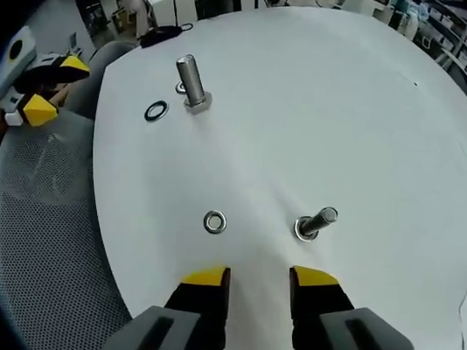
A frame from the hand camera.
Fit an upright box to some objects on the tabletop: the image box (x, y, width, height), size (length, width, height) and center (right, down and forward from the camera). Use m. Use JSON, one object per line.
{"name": "silver metal bolt", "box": [294, 206, 44, 36], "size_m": [0.020, 0.014, 0.059], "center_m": [0.052, 0.033, 0.110]}

